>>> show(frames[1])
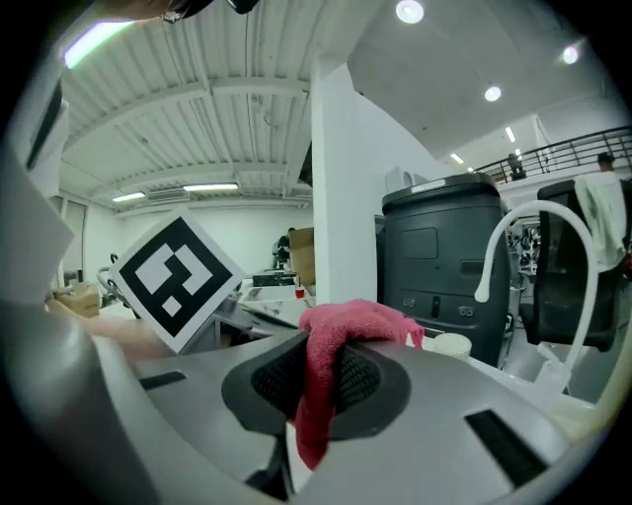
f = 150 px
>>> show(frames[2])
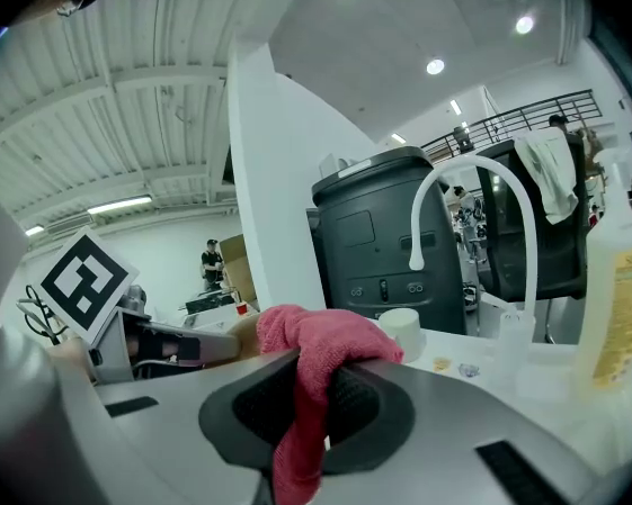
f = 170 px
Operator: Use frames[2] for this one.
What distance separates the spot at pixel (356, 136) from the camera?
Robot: 276 cm
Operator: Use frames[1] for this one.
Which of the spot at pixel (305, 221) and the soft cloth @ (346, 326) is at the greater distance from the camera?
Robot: The spot at pixel (305, 221)
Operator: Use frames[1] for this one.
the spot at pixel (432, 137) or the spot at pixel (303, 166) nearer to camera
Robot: The spot at pixel (303, 166)
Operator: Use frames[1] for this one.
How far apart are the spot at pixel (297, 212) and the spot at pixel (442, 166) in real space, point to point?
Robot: 522 cm
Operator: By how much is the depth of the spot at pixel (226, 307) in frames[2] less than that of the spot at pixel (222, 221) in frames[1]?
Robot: 240 cm
